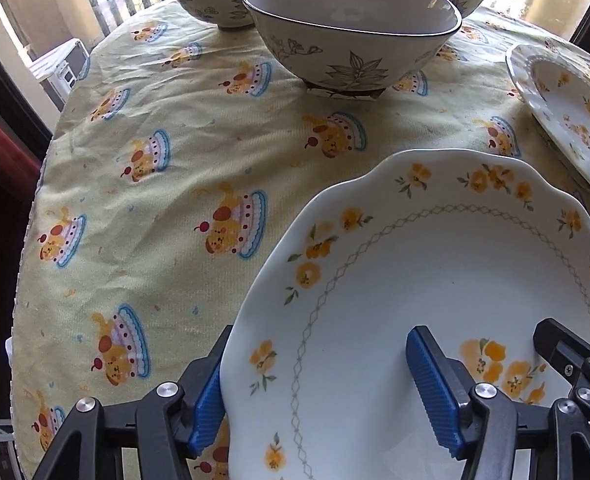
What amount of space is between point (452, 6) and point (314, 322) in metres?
0.197

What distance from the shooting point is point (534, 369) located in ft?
0.338

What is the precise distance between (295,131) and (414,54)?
3.17 inches

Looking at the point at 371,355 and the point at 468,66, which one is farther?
the point at 468,66

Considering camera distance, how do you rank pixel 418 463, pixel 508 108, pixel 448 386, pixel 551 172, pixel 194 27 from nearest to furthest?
pixel 448 386 → pixel 418 463 → pixel 551 172 → pixel 508 108 → pixel 194 27

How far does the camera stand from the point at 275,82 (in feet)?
0.622

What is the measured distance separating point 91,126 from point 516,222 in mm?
289

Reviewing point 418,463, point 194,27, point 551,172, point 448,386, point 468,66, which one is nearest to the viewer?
point 448,386

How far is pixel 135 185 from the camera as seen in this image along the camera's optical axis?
0.533 feet

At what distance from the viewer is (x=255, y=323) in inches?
3.70

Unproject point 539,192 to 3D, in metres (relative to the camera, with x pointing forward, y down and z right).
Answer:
(0.113, -0.026, 0.121)

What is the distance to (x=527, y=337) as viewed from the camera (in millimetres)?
110

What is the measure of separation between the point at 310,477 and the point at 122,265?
0.134 meters

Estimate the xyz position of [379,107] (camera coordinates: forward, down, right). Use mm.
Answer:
(177, -86, 53)

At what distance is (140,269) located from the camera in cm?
14.2

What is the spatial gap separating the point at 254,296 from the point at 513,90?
270 millimetres

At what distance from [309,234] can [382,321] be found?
0.156ft

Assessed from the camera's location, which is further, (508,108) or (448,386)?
(508,108)

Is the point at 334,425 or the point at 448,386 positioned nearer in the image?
the point at 448,386

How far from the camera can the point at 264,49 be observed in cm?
20.8

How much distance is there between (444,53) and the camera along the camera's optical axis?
20.9 cm

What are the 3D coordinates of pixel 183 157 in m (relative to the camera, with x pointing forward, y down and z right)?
(0.167, -0.049, -0.068)

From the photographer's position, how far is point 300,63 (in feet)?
0.453
